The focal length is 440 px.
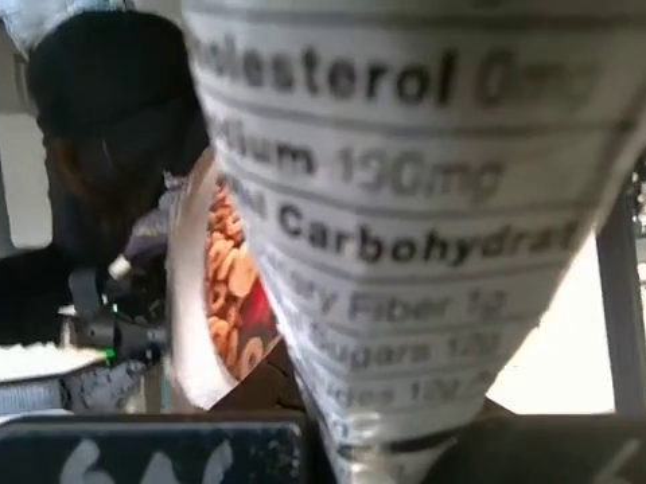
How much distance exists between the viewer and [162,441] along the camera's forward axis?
0.113ft

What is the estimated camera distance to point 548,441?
0.120 feet

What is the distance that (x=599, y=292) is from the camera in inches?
22.04

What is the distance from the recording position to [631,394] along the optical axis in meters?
0.54

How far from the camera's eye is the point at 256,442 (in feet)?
0.12

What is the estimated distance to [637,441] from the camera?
37mm

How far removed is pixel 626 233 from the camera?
1.815ft

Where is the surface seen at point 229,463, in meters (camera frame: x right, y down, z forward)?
(-0.008, 0.018, 0.036)

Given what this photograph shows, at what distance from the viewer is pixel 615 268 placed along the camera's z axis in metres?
0.55

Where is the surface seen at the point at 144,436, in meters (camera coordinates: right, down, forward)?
(-0.014, 0.016, 0.034)

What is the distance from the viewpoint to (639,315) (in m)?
0.54

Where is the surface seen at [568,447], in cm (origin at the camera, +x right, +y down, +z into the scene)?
(2.0, 1.7, 3.7)
